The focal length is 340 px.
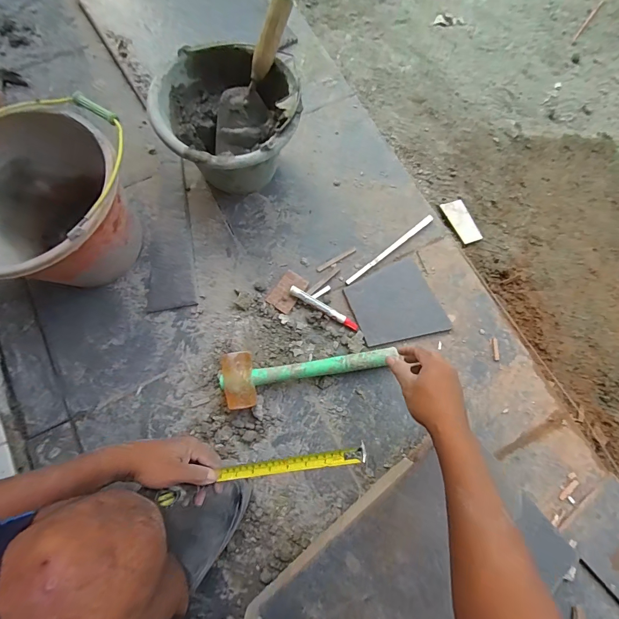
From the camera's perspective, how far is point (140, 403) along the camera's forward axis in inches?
24.00

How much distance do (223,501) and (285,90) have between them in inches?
27.16

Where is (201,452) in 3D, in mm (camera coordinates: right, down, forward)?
(-146, 193, 461)

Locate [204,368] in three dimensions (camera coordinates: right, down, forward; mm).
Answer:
(-192, 108, 626)

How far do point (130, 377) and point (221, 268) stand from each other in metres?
0.260

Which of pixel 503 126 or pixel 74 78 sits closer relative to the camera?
pixel 74 78

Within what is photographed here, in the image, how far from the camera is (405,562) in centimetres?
48.5

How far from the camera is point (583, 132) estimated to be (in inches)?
37.93

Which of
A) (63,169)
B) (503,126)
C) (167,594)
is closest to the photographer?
(167,594)

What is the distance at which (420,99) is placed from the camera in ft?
2.831

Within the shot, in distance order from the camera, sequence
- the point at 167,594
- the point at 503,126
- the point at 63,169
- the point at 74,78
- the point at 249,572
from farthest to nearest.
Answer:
the point at 503,126, the point at 74,78, the point at 63,169, the point at 249,572, the point at 167,594

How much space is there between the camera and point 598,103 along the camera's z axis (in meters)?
1.020

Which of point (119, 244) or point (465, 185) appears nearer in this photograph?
point (119, 244)

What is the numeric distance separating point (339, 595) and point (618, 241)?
0.955 meters

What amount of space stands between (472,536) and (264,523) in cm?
35.8

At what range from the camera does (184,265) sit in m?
0.672

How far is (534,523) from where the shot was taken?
49.8 centimetres

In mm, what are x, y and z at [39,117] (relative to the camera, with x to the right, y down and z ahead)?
(-466, -330, 588)

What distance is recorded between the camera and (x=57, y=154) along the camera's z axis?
64.2cm

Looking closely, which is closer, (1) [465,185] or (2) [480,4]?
(1) [465,185]

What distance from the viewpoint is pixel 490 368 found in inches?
25.11

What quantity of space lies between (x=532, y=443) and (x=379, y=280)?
394 millimetres

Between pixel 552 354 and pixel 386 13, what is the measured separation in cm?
105.3
